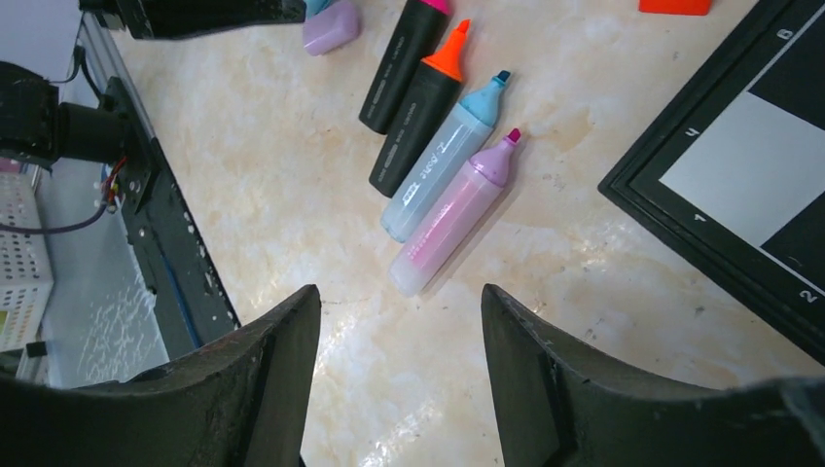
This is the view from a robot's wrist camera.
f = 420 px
The forward distance from the fingertips along the tool axis to the purple cap at 334,26 is 7.4 inches.
For alignment with the purple cap at 334,26, the direction of travel is left.
